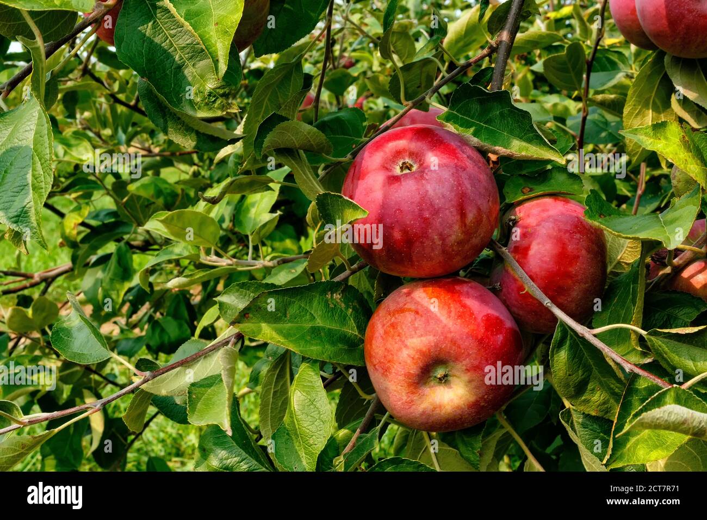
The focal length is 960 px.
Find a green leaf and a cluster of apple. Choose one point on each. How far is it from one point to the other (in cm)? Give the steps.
Green leaf: at (310, 320), depth ~ 49.3 cm
Cluster of apple: at (443, 241), depth ~ 46.9 cm
Gap across the image ~ 7.8 cm
Depth gap = 49.3 - 46.9 = 2.4 cm
Total distance = sqrt(gap across the image**2 + depth gap**2) = sqrt(7.8**2 + 2.4**2) = 8.2 cm
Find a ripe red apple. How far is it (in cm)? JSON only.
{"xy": [440, 353], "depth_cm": 47.5}
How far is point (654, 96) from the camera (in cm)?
60.8
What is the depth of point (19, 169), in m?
0.413
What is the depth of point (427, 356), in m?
0.475
